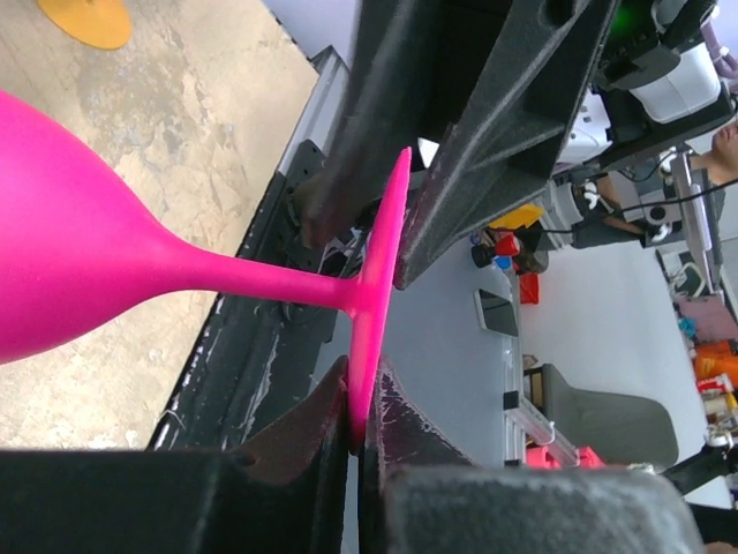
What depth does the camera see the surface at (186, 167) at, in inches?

16.9 in

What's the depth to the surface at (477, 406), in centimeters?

70.3 cm

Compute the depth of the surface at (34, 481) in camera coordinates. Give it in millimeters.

33 mm

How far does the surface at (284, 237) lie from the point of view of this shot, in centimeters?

47.8 cm

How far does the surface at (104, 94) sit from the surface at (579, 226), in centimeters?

126.6 cm

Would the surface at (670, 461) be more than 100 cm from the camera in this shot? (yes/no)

yes

